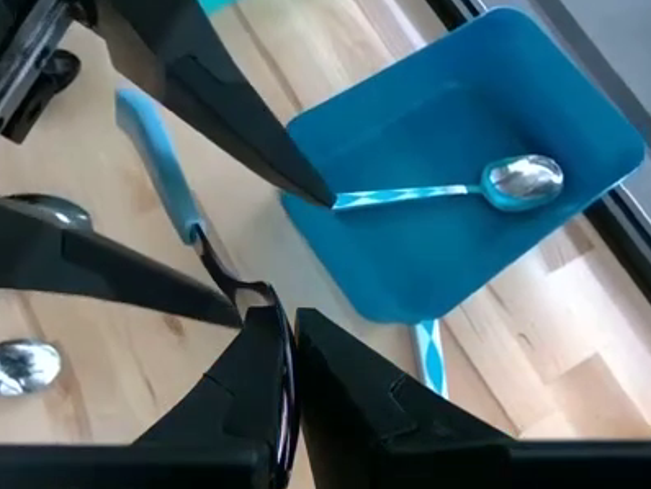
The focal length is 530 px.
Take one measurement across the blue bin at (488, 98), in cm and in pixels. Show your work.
Real span ≈ 18.9 cm
Opposite edges: (318, 254), (573, 66)
Apparent span = sqrt((573 - 318)^2 + (254 - 66)^2) = 317 px
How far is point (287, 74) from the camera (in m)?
0.37
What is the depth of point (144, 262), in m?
0.13
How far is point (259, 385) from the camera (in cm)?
7.2
